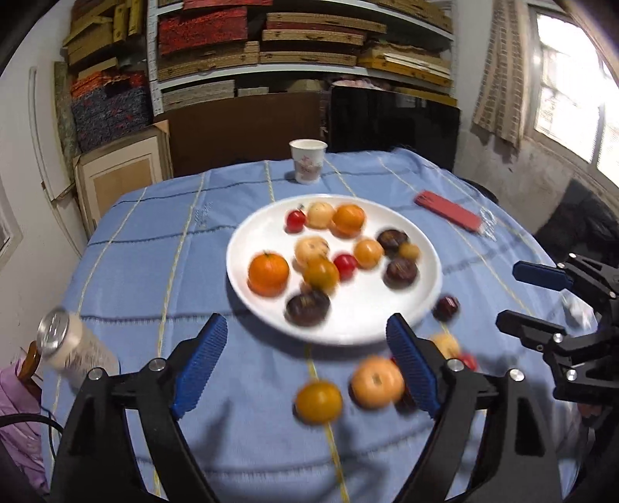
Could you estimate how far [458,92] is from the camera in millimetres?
1170

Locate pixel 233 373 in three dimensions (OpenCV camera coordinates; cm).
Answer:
(-6.7, 10.9, 19.3)

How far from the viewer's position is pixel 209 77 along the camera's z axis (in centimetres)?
87.1

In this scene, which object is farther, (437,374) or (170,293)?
(170,293)

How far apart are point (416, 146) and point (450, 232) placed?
1.21 meters

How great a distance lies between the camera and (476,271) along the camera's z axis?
0.29 metres

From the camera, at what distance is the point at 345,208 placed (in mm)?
317

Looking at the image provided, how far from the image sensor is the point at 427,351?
79 millimetres

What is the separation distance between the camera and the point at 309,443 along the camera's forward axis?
147 millimetres

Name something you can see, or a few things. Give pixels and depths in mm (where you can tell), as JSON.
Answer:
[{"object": "red phone", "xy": [447, 209], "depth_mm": 411}, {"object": "white plate", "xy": [255, 248]}, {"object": "red tomato", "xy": [295, 221], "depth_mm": 330}, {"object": "paper cup", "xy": [308, 161], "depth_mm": 443}, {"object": "can", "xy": [73, 350]}]

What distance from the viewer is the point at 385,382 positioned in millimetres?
162

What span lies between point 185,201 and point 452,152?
5.678ft

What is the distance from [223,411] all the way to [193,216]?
13.04 inches

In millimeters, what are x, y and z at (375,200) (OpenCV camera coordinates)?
(132, -105, 434)

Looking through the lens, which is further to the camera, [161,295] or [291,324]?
[161,295]

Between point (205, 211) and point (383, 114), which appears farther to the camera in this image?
point (383, 114)

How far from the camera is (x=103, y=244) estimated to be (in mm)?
314

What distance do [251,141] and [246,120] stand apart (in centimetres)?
11.4
